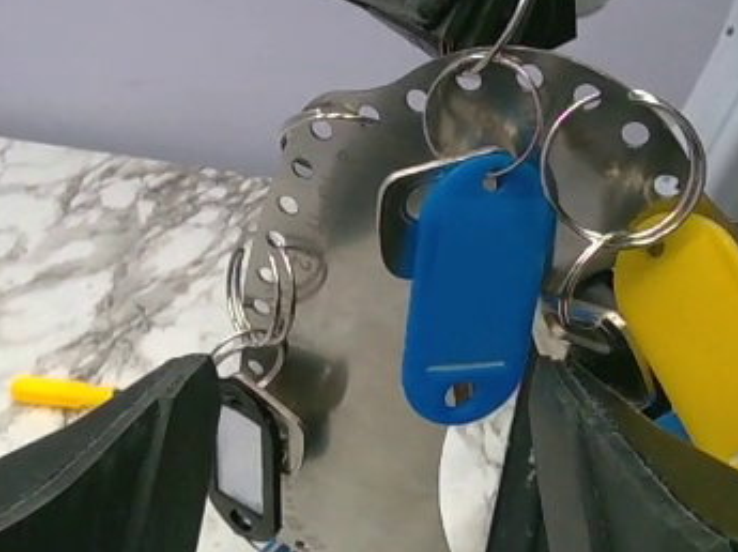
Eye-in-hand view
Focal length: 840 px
Toward which side of the image, left or right, must the blue tag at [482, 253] move to be horizontally centred?
A. right B. left
Answer: B. left
Is the blue tag more than 3 centimetres wide from edge to edge?
A. No B. Yes
Answer: A. No
